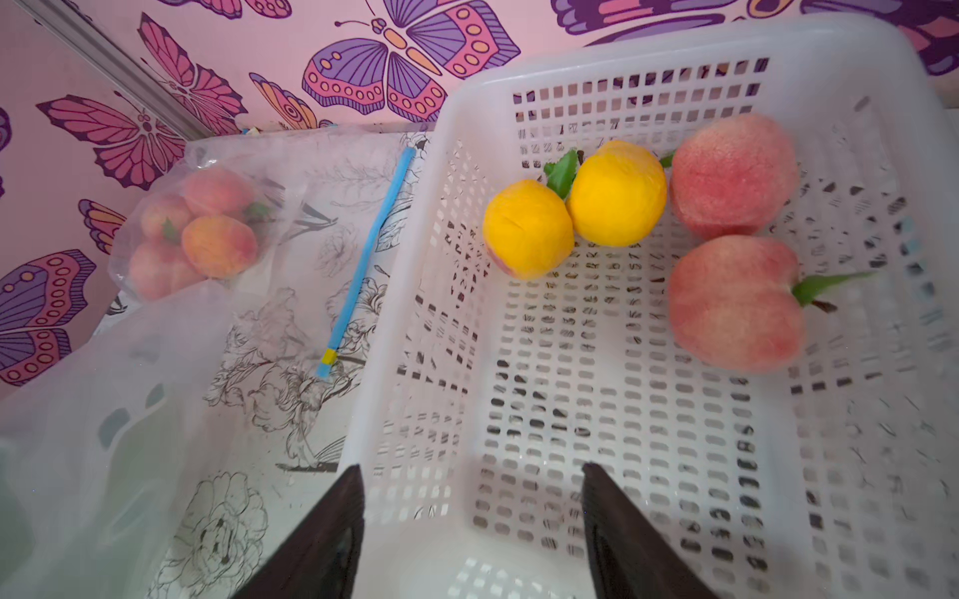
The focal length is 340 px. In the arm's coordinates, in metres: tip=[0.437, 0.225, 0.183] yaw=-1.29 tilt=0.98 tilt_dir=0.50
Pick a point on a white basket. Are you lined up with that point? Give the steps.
White basket: pixel (597, 388)
Where the gripper would land, going straight down: (544, 485)
Error right in the picture: about 0.044 m
Error up in the picture: about 0.059 m
Picture right, in the arm's axes = (cos(yaw), sin(yaw)) = (cos(-1.29), sin(-1.29)) = (0.277, -0.961)
Picture up, in the arm's axes = (-sin(yaw), cos(yaw)) = (0.961, 0.277)
Move = error right * picture right + error up * picture up = 0.044 * (0.277, -0.961) + 0.059 * (0.961, 0.277) = (0.069, -0.026) m
Target = tip + move = (0.437, 0.225) + (0.069, -0.026) = (0.506, 0.199) m
Distance to move = sqrt(0.069^2 + (-0.026)^2) = 0.074 m
Lined up (within 0.02 m)? 0.074 >= 0.02, so no
